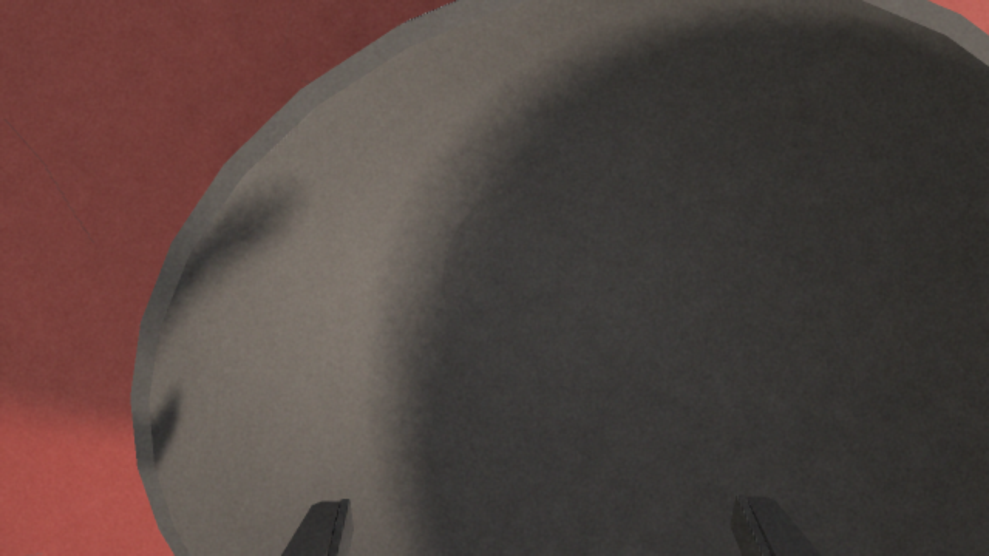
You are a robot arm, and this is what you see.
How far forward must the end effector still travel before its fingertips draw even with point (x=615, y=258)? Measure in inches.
Estimated 3.3 in.
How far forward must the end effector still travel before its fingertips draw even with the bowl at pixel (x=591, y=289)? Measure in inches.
Estimated 3.3 in.
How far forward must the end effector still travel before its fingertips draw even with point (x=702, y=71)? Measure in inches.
Estimated 2.5 in.
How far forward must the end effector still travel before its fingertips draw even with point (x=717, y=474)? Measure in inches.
Estimated 2.5 in.
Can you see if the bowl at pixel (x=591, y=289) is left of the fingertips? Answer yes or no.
No
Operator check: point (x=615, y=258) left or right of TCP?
Right for point (x=615, y=258).
